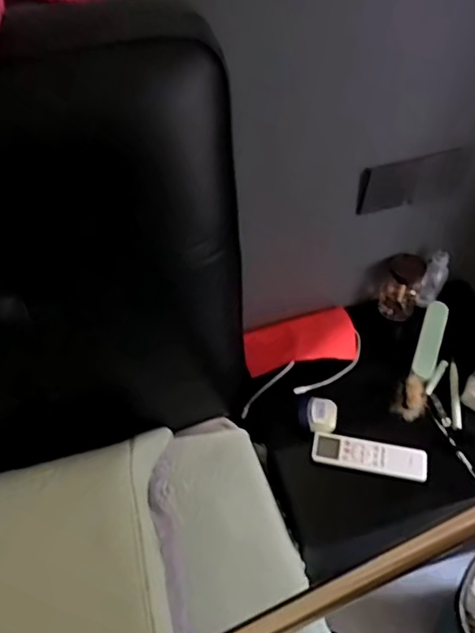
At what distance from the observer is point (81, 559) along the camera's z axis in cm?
74.7

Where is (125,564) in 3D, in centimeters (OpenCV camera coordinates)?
(-15.3, 33.9, 75.5)

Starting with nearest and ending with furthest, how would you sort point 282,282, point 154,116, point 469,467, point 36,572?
point 154,116
point 36,572
point 469,467
point 282,282

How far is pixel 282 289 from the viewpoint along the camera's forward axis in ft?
3.525

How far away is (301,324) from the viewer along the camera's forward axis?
3.172 feet

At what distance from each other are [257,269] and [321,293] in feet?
0.440

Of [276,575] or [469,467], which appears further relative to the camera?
[469,467]

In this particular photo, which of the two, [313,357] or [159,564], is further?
[313,357]

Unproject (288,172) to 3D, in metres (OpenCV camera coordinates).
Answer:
(0.083, -0.236, 0.923)

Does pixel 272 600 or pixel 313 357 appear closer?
pixel 272 600

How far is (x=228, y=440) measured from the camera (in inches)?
34.87

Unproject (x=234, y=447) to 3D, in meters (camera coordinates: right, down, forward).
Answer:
(-0.004, 0.208, 0.882)

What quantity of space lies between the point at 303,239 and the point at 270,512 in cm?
47.1

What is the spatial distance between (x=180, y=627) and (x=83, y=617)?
12.9 centimetres

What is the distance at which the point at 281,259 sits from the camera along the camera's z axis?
1.030 meters

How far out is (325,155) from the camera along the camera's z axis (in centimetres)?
91.9

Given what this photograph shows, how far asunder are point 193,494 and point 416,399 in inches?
15.34

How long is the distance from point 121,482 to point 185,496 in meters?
0.097

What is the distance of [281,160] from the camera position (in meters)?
0.920

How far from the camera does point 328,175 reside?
927 mm

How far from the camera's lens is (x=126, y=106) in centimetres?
60.1

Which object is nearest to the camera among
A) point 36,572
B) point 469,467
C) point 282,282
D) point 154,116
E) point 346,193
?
point 154,116

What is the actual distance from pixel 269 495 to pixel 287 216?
46.6 cm
